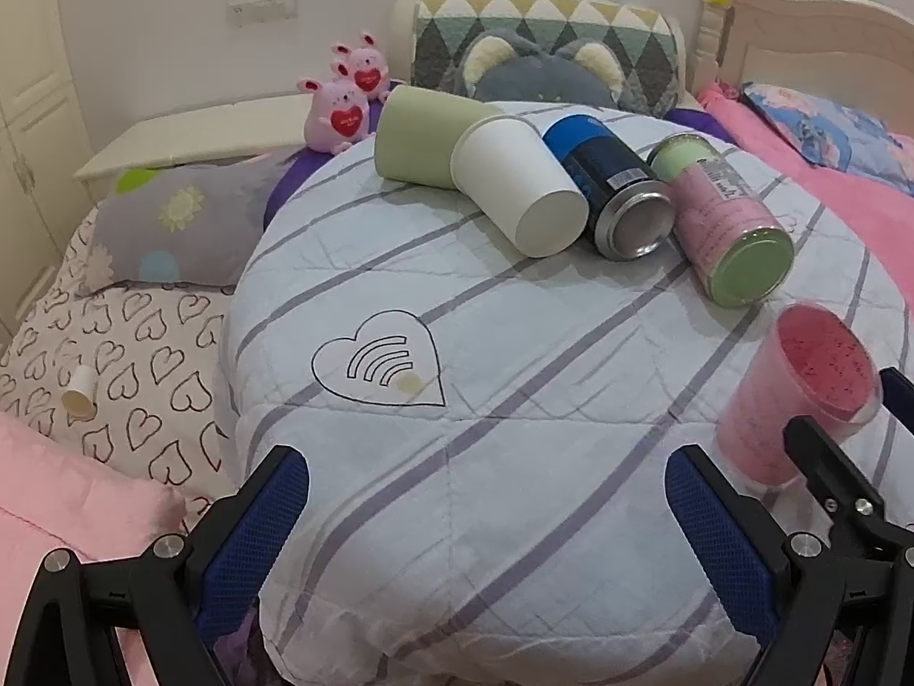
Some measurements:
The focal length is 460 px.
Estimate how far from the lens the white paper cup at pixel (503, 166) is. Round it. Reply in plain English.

As far as I can tell, the white paper cup at pixel (503, 166) is 27 cm from the camera.

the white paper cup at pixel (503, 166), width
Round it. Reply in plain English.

The real width of the white paper cup at pixel (503, 166) is roughly 6 cm.

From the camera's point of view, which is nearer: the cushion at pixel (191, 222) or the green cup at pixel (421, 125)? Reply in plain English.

Of the green cup at pixel (421, 125) and the cushion at pixel (191, 222), the one nearer the lens is the green cup.

